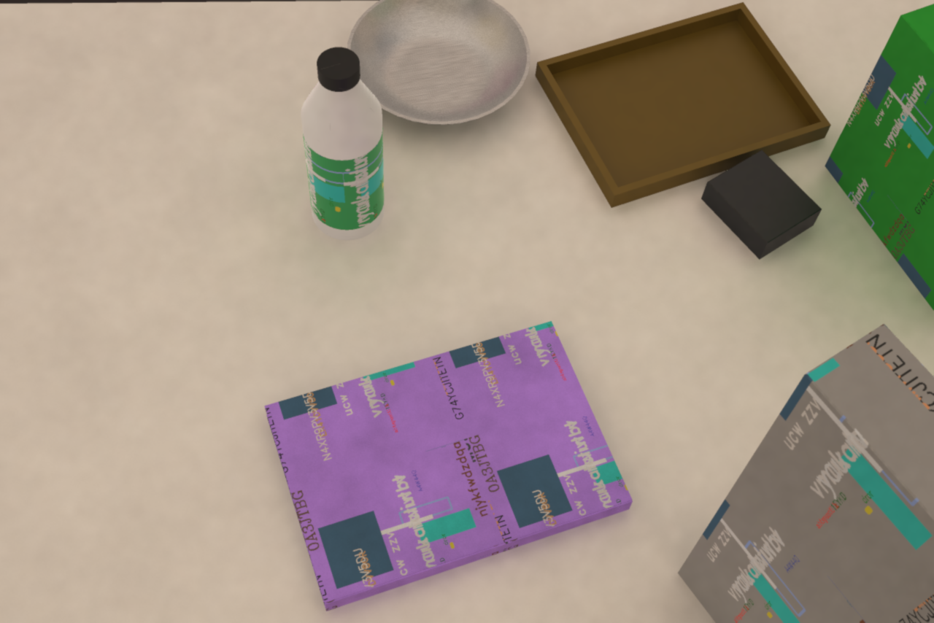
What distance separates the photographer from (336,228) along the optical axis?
956 millimetres

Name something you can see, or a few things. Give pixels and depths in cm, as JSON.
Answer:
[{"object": "book", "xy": [443, 462], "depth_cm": 85.7}, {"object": "tray", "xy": [679, 103], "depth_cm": 105.5}]

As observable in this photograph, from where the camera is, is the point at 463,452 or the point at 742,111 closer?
the point at 463,452

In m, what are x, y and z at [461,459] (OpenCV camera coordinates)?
(-0.004, 0.107, 0.859)

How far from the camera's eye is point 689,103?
1056 mm

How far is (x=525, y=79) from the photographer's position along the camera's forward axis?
1.02 meters

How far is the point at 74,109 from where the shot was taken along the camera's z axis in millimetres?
1023

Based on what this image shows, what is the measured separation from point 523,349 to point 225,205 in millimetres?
279

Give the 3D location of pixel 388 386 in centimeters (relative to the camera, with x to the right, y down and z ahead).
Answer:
(-5.8, 5.6, 88.6)

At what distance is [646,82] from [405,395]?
1.263 feet

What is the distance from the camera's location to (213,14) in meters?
1.09

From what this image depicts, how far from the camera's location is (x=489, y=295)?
3.114 ft

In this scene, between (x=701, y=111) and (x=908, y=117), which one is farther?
(x=701, y=111)

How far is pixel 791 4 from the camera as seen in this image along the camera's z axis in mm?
1127

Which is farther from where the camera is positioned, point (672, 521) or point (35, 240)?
point (35, 240)

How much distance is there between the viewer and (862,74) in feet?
3.57

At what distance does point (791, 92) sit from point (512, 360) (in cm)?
38.1

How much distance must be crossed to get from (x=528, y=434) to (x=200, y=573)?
0.827ft
